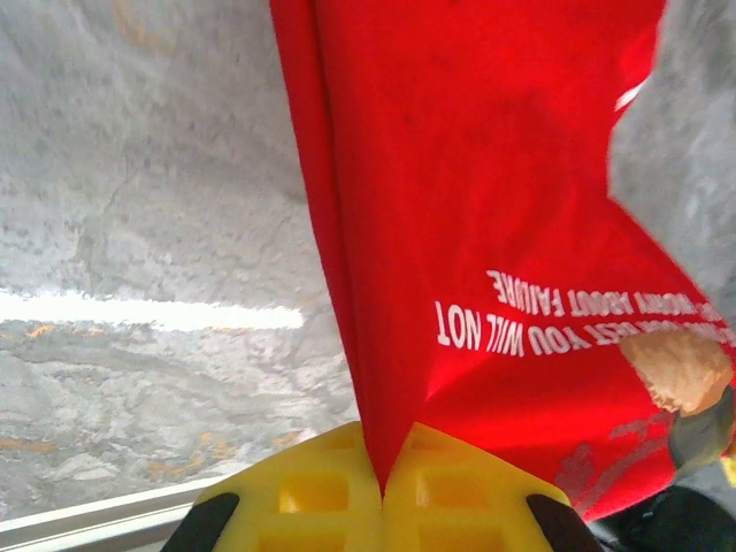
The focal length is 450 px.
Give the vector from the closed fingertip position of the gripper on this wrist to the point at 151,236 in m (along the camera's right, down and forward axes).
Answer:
(-0.076, -0.049, 0.057)

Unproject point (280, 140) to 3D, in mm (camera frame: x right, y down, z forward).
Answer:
(-34, -50, 165)

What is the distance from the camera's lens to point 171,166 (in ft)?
0.480

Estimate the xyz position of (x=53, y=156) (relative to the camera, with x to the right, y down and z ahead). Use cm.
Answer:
(-9.1, -3.4, 12.7)

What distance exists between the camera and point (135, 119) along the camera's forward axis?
136mm

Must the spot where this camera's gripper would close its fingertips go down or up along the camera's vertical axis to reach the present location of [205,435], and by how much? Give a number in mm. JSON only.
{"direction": "down", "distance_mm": 33}

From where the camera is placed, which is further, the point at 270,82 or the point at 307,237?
the point at 307,237

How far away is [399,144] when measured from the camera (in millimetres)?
184

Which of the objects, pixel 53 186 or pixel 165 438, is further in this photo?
pixel 165 438

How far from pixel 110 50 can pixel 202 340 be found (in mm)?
102

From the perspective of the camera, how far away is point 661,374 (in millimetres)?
154

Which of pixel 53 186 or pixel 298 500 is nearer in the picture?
pixel 298 500

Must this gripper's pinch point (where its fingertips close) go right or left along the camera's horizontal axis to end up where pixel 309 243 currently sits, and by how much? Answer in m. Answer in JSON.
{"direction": "left", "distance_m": 0.028}

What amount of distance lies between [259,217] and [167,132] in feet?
0.142

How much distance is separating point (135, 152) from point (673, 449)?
7.92 inches

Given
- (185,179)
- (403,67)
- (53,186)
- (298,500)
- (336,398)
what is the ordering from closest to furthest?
(298,500), (53,186), (185,179), (403,67), (336,398)

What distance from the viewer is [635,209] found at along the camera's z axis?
35.2cm

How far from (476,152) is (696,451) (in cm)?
14.6

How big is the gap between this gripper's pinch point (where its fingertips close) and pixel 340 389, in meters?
0.140

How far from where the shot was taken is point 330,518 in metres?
0.058

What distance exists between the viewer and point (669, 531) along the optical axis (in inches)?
14.38

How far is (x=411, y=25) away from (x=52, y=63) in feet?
0.397

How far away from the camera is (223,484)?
0.216ft

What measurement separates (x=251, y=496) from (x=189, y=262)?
0.379 feet

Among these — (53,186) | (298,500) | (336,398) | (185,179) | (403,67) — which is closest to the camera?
(298,500)

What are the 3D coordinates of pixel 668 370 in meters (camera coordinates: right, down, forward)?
(0.103, 0.033, 0.155)

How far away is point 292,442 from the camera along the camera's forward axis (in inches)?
8.80
